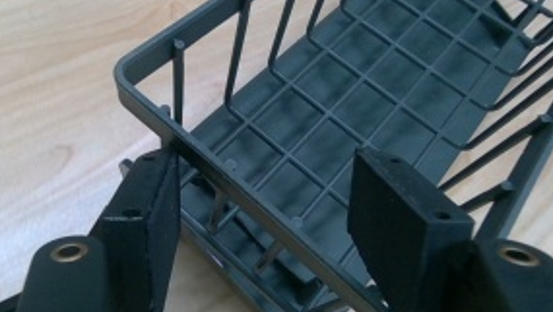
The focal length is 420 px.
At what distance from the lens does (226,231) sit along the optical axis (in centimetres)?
15.5

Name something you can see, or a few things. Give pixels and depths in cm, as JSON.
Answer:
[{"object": "basket", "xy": [357, 109], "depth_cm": 20.8}]

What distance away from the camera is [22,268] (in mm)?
163

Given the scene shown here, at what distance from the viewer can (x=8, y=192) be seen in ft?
0.572

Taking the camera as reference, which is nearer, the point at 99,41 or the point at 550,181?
the point at 99,41

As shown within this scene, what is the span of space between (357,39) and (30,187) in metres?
0.184

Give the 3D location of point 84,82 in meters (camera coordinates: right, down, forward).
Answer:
(-0.100, -0.038, 0.208)

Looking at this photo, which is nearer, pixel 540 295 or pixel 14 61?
pixel 540 295

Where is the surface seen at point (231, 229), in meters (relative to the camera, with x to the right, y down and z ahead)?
(-0.017, 0.027, 0.156)

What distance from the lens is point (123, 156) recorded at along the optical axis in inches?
7.67

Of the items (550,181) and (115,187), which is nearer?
(115,187)

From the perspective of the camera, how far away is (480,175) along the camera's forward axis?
23.4 cm

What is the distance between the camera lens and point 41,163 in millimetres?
184

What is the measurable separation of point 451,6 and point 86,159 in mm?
229

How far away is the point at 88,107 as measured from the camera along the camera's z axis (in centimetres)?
20.2

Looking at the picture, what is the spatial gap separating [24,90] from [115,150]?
0.059 metres

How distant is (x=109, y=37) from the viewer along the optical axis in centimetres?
22.5
